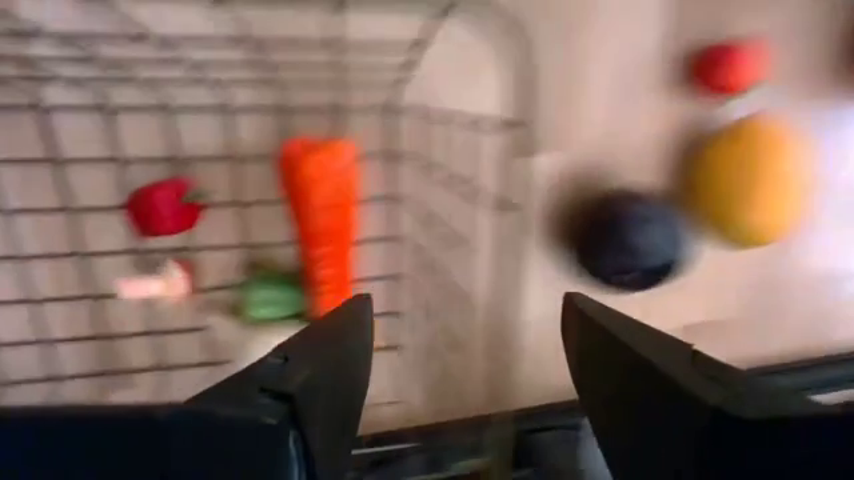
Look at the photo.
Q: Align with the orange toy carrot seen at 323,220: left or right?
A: left
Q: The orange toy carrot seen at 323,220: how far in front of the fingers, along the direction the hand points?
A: 115 millimetres
